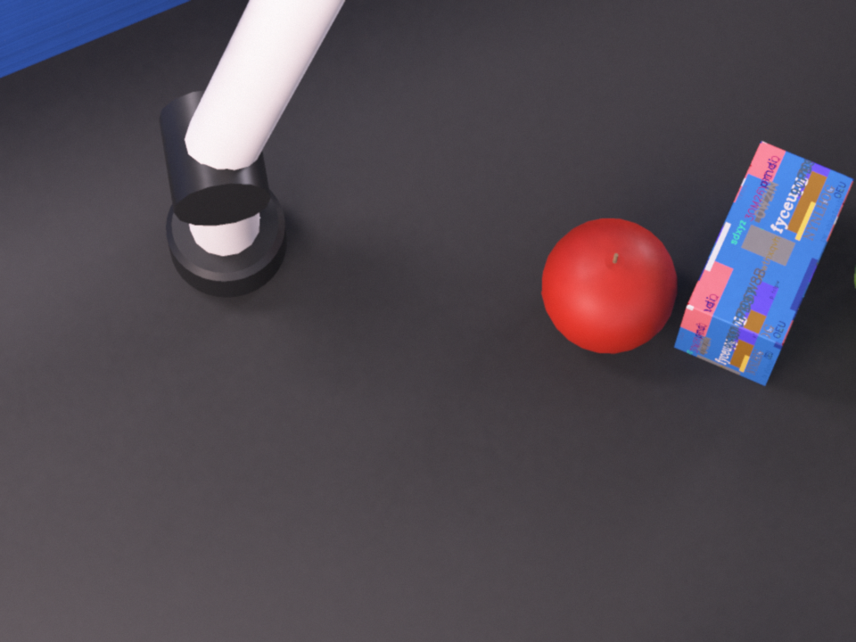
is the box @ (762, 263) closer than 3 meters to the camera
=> Yes
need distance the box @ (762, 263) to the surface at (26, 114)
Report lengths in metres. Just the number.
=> 0.49
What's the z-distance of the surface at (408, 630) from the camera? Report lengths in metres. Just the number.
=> 1.44
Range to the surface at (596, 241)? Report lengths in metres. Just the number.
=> 1.45
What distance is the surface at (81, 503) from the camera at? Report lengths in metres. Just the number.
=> 1.46
